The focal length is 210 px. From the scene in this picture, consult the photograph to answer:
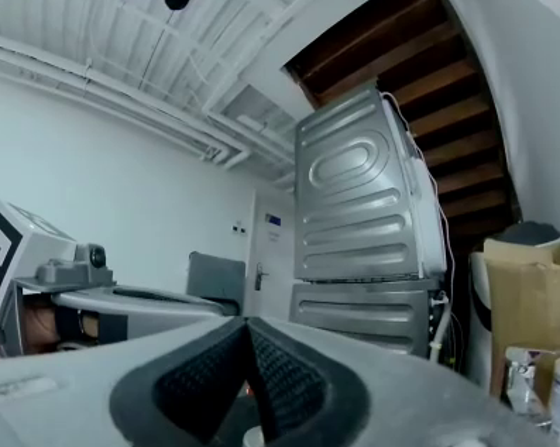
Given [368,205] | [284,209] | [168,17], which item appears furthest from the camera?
[284,209]

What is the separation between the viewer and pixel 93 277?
0.128 metres

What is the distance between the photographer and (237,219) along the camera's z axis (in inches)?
99.29

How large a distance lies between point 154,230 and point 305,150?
5.182 ft

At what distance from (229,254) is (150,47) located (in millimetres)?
2218

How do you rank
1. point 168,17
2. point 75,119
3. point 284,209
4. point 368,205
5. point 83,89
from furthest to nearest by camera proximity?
point 284,209 > point 75,119 > point 83,89 > point 168,17 > point 368,205

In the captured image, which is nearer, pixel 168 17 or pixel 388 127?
pixel 388 127

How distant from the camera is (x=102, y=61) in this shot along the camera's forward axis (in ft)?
4.084

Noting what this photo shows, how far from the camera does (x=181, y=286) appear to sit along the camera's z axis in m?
1.882

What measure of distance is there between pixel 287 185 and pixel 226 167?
1.016 metres

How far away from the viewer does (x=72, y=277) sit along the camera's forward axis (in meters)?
0.104

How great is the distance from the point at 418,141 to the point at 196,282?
222.8 centimetres

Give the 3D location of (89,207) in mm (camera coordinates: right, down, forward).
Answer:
(-1620, -107, 1397)

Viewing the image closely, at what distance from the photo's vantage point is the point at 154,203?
6.001 ft

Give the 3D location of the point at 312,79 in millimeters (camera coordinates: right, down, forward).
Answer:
(294, -1156, 1520)

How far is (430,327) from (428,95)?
1.555 meters

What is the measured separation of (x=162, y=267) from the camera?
1.792 metres

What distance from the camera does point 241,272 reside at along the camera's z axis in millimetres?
2203

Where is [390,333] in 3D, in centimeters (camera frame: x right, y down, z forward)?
(33.0, 32.5, 58.0)

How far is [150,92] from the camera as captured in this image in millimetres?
1703

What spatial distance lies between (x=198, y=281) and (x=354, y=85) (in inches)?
82.32

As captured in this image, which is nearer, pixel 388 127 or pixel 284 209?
pixel 388 127

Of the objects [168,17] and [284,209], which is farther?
[284,209]
